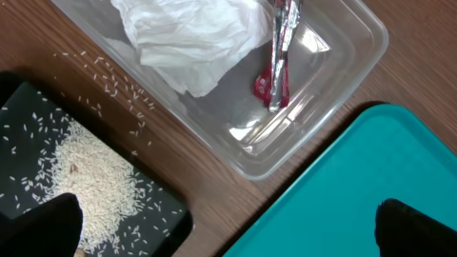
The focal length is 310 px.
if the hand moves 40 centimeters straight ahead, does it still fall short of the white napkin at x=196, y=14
no
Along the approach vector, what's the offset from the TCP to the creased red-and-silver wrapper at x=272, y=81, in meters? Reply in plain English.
The along-axis distance from the fingertips to the creased red-and-silver wrapper at x=272, y=81 works out to 0.234 meters.
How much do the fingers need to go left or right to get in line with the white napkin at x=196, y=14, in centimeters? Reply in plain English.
The arm's lateral step to align the jaws with the white napkin at x=196, y=14 is 3.7 centimeters left.
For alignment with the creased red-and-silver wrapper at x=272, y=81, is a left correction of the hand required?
no
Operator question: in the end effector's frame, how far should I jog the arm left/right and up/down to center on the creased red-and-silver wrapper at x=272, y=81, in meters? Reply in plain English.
The sideways and vertical offset from the gripper's axis to the creased red-and-silver wrapper at x=272, y=81 is 0.043 meters right and 0.052 meters down.
